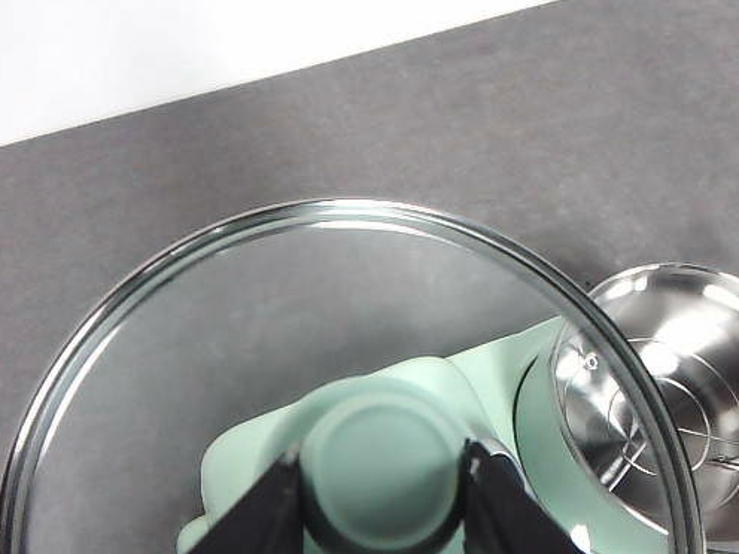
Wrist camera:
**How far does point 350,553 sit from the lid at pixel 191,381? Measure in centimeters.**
39.3

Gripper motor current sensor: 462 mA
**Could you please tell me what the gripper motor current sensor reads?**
462 mA

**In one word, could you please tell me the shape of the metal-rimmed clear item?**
Round

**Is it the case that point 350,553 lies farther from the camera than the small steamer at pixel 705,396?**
No.

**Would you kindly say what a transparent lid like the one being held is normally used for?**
Covering a pot or pan

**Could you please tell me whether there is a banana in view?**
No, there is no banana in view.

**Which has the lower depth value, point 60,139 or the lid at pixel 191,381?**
lid at pixel 191,381

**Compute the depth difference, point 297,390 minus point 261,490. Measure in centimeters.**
37.9

